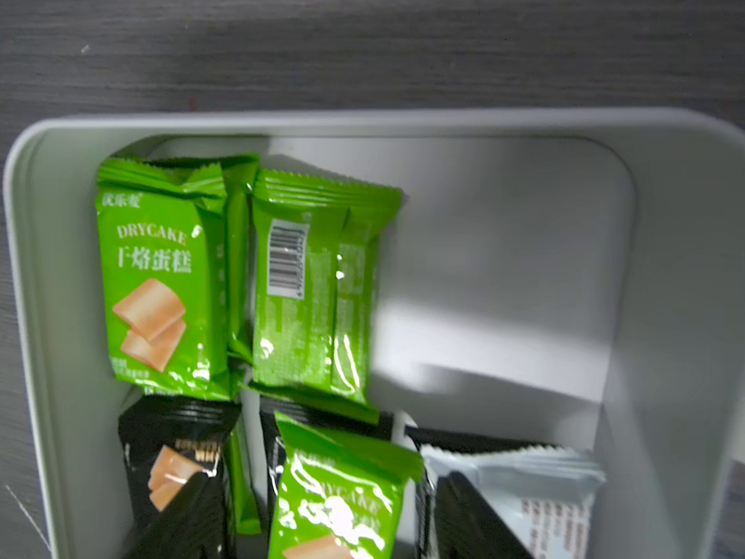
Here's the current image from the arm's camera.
Suppose the black packet near (191, 426) gets bumped rightward in the photo. Does that move it toward the centre?
Answer: yes
If each half of the frame held a separate inventory, which half's inventory, right or left, would be missing the storage box near (583, 240)?
Answer: left
Which way should the gripper drift, right or left, to bump into the black packet near (191, 426)?
Answer: left
